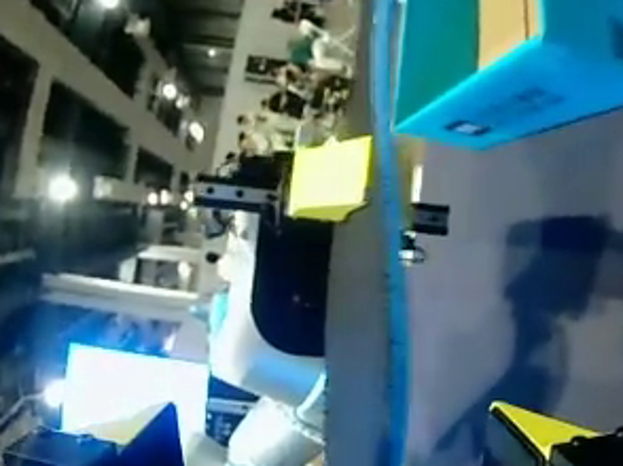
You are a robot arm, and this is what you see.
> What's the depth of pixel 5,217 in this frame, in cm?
489.8
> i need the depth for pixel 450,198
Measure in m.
0.740
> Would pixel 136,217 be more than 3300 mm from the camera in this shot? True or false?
True.
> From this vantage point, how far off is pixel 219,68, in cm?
720.9
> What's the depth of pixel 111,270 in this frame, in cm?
671.0
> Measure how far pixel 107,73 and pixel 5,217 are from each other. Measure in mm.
2921
